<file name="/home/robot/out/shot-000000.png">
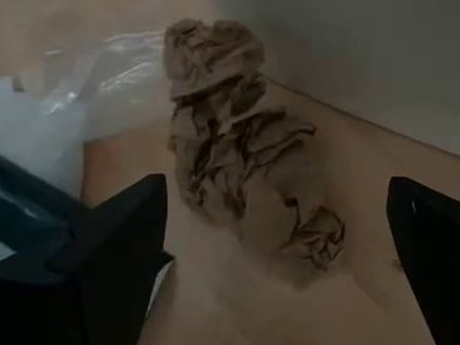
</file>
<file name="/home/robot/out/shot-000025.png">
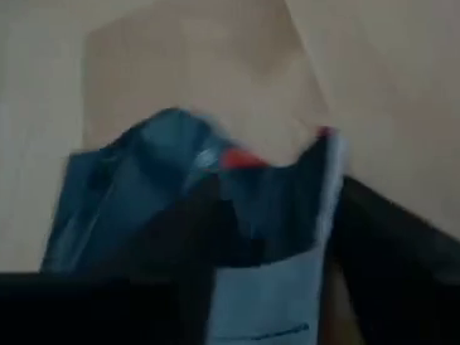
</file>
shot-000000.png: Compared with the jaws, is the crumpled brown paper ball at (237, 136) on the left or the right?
left
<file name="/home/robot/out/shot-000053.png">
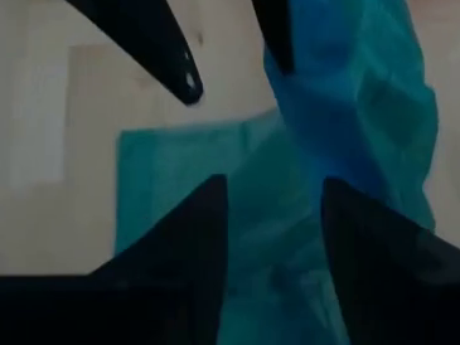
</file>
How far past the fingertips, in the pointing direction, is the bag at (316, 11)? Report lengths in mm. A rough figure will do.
34 mm
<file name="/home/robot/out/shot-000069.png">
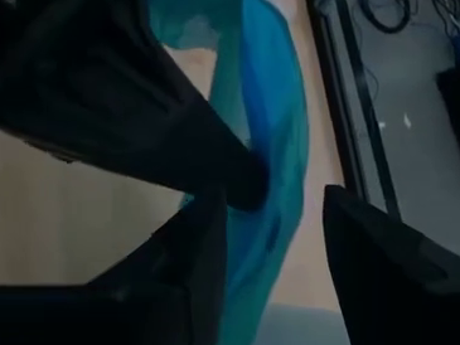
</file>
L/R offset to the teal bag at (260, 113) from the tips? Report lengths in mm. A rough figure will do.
left: 4 mm
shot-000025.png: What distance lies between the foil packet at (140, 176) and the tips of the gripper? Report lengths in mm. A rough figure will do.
38 mm
